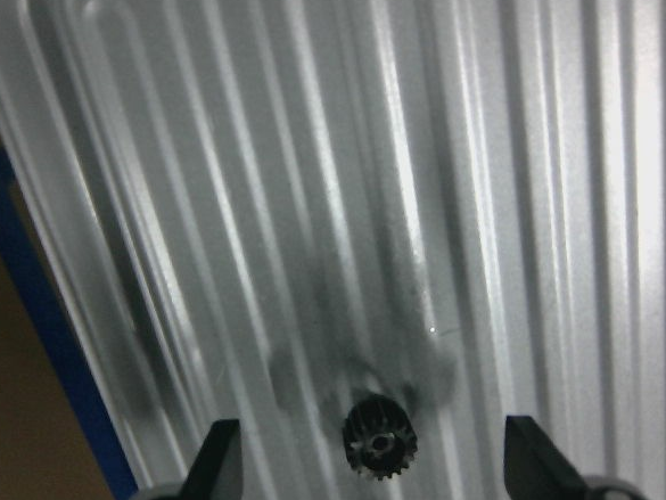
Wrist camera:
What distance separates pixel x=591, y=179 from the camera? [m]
0.145 m
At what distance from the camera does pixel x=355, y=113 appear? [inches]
5.4 in
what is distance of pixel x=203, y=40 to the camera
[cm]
13.1 cm
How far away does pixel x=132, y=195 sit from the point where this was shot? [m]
0.143 m
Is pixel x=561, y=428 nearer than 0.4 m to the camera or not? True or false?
True
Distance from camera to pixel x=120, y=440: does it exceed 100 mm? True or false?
True
